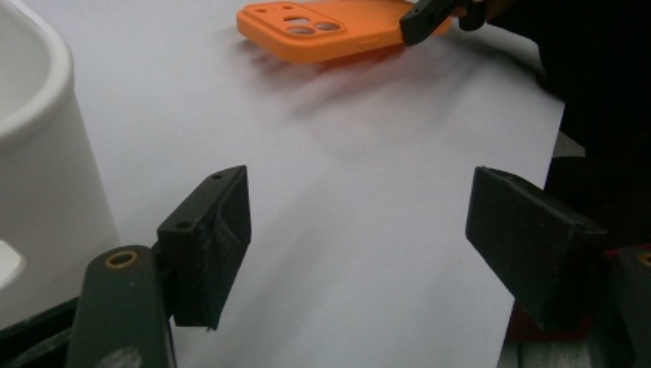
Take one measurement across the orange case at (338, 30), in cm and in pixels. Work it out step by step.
Actual size: about 10.2 cm
Edge pixels: (243, 33), (400, 29)
Apparent size = sqrt((400 - 243)^2 + (33 - 29)^2) = 157 px
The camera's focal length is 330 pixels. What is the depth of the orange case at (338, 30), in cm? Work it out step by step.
Depth = focal length * actual size / apparent size = 330 * 10.2 / 157 = 21.4 cm
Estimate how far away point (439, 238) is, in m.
0.188
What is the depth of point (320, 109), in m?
0.218
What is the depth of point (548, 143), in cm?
27.3
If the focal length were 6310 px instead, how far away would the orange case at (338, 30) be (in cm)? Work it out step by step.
Depth = focal length * actual size / apparent size = 6310 * 10.2 / 157 = 409.9 cm
